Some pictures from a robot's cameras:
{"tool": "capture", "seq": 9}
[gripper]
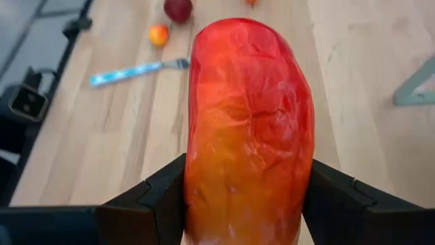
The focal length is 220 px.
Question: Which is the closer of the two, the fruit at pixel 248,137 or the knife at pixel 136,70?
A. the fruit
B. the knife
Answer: A

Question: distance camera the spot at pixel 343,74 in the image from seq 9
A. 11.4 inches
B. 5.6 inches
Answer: A

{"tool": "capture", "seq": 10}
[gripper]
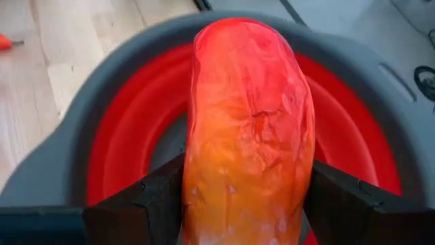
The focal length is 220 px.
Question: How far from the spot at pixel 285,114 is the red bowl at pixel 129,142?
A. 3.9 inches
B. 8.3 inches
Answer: A

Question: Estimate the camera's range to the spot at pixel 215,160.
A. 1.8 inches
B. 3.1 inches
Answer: B

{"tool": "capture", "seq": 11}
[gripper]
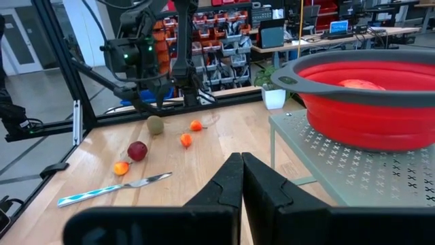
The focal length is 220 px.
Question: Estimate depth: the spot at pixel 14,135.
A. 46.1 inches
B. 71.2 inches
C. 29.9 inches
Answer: C

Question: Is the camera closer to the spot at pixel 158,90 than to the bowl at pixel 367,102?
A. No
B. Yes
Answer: A

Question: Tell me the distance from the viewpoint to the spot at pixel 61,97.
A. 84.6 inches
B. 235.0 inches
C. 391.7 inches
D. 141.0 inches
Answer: D

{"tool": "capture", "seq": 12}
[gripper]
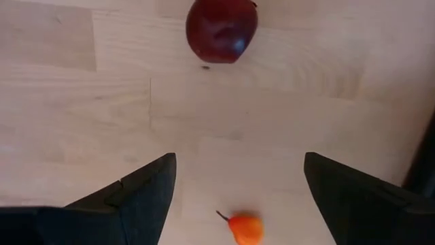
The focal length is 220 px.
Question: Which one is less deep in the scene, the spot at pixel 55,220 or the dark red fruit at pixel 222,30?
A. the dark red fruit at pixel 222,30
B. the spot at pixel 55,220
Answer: B

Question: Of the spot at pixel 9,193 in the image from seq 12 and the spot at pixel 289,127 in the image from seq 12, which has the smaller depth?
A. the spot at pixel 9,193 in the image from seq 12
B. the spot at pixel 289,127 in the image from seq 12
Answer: B

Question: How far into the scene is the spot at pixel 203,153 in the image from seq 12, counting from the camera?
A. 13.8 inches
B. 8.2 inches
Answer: B

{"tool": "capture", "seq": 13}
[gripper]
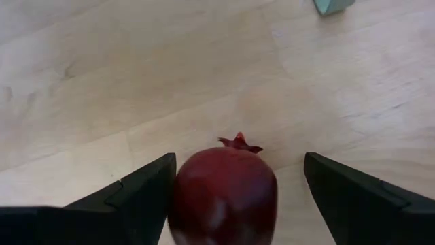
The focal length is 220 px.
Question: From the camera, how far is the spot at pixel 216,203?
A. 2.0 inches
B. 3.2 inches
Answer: B

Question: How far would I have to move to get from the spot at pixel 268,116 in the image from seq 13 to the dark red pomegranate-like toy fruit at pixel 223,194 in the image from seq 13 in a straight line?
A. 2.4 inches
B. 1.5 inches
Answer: A

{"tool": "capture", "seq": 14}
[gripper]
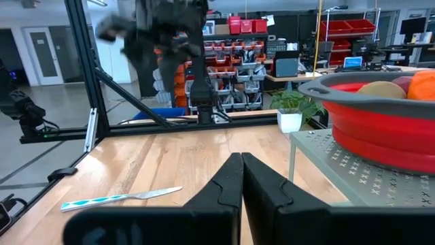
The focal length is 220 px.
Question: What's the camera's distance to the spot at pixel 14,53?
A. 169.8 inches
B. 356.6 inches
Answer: A

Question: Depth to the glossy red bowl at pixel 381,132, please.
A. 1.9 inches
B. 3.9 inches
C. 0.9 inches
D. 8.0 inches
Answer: D

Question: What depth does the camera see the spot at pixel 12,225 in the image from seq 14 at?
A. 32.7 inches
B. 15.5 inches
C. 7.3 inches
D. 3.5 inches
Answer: B

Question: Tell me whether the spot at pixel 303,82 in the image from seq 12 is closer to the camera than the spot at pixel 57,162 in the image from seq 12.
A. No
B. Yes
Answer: B

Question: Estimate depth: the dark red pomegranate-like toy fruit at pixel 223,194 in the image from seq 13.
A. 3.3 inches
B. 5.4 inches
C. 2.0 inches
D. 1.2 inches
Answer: A

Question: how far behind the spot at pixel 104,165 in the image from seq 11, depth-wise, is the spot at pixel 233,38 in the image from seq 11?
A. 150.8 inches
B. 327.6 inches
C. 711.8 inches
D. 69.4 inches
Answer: D

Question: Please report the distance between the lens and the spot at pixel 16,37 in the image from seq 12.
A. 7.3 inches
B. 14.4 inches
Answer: A

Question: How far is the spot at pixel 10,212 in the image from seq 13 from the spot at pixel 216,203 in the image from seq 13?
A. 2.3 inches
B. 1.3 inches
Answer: A

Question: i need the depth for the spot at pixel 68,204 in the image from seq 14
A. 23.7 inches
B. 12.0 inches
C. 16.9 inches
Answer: C

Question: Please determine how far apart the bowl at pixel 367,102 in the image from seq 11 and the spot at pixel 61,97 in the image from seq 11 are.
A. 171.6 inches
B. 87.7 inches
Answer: A

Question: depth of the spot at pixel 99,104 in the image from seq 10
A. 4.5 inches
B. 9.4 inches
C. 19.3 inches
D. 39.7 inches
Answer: A

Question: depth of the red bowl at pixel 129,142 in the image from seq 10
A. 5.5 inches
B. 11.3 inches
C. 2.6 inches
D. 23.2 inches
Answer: A

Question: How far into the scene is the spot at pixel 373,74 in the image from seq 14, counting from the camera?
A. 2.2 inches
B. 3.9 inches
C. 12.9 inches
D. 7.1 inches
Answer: C

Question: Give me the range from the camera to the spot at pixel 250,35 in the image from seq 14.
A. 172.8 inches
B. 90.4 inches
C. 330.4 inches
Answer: B

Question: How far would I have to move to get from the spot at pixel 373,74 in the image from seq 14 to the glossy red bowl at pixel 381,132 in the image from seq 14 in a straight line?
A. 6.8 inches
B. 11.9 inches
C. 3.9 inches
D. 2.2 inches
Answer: A

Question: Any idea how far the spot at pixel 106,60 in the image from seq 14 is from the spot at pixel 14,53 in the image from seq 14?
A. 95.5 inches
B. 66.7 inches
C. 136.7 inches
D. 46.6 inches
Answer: B

